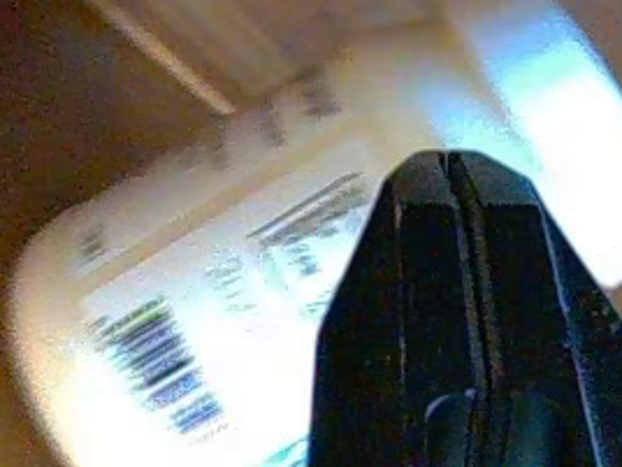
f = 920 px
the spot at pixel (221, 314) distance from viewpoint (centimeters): 14.4
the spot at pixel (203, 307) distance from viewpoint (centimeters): 14.4
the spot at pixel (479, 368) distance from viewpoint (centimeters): 7.6
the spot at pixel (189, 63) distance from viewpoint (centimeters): 25.6
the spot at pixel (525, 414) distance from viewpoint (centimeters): 7.3
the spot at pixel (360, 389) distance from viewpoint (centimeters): 7.6
